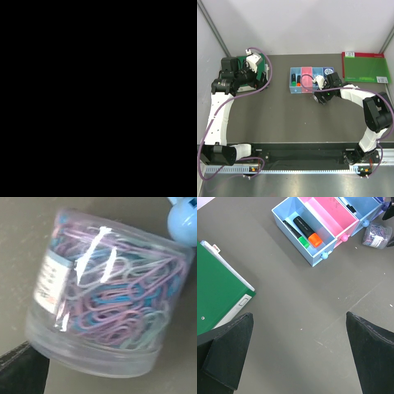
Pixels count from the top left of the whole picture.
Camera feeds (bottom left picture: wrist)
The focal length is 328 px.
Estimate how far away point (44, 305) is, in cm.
12.1
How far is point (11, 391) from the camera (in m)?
0.102
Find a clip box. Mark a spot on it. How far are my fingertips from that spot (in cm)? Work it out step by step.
Where the fingertips would meet: at (129, 343), depth ≈ 14.9 cm
Clip box: at (109, 292), depth ≈ 11.8 cm
Ahead = object depth - fingertip depth = 11.8 - 14.9 = -3.1 cm
Right of the fingertips ≈ -0.6 cm
Down from the fingertips ≈ -2.2 cm
Straight-line distance = sqrt(ahead^2 + right^2 + down^2) = sqrt((-3.1)^2 + (-0.6)^2 + (-2.2)^2) = 3.8 cm
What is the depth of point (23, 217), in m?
0.162
